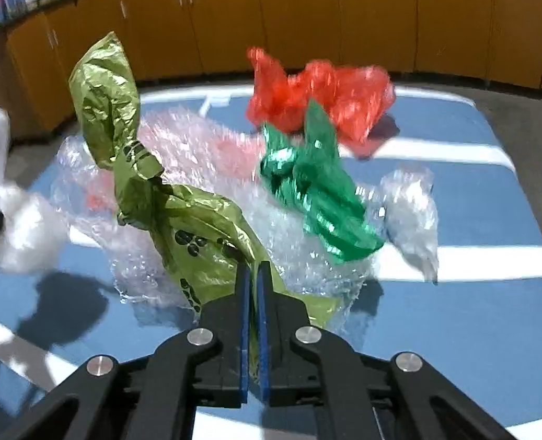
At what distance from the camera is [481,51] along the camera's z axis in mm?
1195

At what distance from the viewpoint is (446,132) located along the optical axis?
306mm

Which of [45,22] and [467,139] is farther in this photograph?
[45,22]

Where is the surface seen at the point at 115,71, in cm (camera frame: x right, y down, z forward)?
(-7.2, -6.8, 12.5)

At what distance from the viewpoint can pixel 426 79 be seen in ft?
4.758

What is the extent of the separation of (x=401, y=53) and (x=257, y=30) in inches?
28.38

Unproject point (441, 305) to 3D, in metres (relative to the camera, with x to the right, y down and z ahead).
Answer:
(0.110, 0.057, 0.182)

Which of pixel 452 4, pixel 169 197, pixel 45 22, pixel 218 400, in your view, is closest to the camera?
pixel 218 400

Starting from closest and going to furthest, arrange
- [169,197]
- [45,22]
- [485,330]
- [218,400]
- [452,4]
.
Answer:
[218,400] → [169,197] → [485,330] → [452,4] → [45,22]

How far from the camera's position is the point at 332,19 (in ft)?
4.196

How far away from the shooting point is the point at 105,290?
219mm

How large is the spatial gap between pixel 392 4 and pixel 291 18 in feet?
1.611

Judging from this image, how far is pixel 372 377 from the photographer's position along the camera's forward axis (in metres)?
0.070

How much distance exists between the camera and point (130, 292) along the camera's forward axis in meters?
0.212

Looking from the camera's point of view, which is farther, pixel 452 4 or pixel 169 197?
pixel 452 4

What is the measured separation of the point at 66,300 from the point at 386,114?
36.9cm

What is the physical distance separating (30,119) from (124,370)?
1931 millimetres

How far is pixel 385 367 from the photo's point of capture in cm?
7.2

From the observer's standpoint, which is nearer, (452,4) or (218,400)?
(218,400)

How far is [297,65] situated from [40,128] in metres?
1.459

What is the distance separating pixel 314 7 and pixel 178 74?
2.786 feet

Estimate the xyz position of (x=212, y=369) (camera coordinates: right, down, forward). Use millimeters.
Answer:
(-13, 36, 71)

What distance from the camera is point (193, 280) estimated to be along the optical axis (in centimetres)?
13.9
